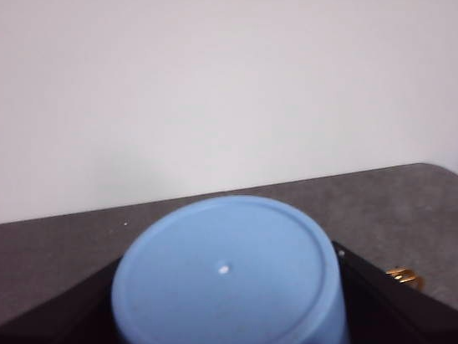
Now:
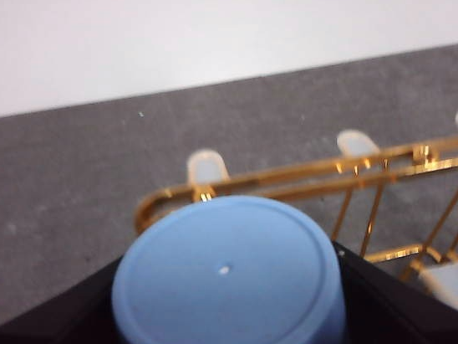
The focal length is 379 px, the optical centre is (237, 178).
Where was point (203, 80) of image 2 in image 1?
[177, 196]
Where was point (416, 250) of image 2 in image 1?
hidden
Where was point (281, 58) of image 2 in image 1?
[239, 180]
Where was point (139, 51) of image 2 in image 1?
[128, 175]
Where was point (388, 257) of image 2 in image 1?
out of view
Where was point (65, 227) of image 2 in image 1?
hidden
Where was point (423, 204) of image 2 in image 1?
hidden
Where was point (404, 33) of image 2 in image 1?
[334, 164]
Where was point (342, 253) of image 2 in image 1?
on the gripper
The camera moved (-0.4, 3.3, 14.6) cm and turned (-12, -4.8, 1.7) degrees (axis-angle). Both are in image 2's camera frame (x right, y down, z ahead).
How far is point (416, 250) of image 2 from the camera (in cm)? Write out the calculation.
Same point in image 1: hidden, so can't triangulate
Depth by eye: about 36.5 cm
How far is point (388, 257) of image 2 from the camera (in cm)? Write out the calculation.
Same point in image 1: out of view, so can't triangulate
Depth by eye: about 35.7 cm
